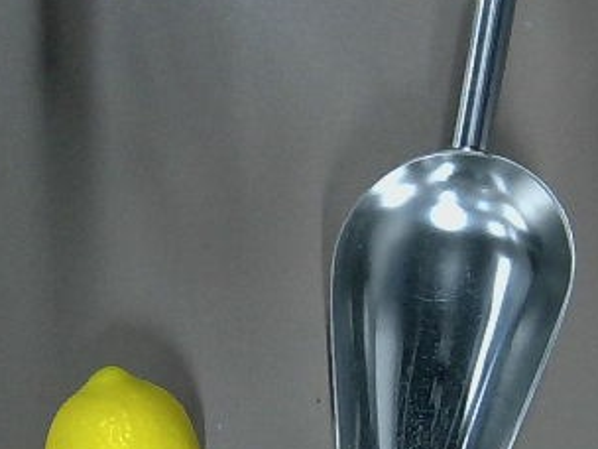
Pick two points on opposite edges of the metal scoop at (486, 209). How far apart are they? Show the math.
True size ≈ 7.7 cm
Edges: (391, 172), (571, 242)
Apparent size = √((571 − 391)² + (242 − 172)²) = 193 px
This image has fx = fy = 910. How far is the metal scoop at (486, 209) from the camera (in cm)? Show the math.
Distance from the camera = focal length × true size / apparent size = 910 × 7.7 / 193 = 36.3 cm
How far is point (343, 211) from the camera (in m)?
0.406
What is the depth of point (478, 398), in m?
0.382
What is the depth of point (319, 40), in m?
0.401
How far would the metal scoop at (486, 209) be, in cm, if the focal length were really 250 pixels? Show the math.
Distance from the camera = focal length × true size / apparent size = 250 × 7.7 / 193 = 10.0 cm
